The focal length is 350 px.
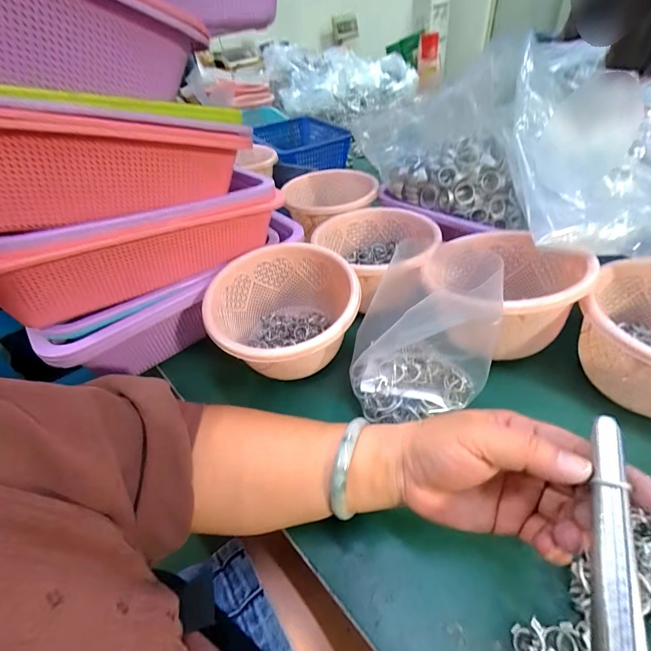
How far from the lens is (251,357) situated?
29.1 centimetres

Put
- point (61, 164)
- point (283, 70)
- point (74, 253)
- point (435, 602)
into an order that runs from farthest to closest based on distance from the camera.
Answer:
1. point (283, 70)
2. point (74, 253)
3. point (61, 164)
4. point (435, 602)

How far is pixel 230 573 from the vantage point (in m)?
0.33

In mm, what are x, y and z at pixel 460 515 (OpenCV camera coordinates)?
(83, 117, 212)

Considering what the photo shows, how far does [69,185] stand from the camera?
0.26 metres

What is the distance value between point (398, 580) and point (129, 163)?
366mm

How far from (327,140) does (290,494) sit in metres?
0.72

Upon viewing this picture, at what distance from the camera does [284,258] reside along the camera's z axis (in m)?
0.39

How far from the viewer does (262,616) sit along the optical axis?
11.57 inches

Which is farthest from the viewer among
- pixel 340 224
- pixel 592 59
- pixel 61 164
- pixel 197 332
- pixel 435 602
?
pixel 592 59

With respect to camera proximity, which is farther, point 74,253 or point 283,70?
point 283,70

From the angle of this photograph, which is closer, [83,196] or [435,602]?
[435,602]

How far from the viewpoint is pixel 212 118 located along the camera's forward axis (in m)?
0.30

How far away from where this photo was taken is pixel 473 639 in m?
0.21

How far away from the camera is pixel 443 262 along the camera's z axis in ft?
1.31

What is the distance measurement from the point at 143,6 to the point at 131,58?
0.249 feet

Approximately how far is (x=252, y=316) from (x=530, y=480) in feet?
1.01

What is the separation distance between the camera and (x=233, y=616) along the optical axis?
0.29 m

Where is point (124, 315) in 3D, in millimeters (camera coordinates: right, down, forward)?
(-196, -10, 337)

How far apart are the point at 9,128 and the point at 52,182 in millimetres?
40

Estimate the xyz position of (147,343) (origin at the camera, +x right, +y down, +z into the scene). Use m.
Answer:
(-0.188, 0.019, 0.366)

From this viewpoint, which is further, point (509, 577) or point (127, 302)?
point (127, 302)

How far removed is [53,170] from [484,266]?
416 mm
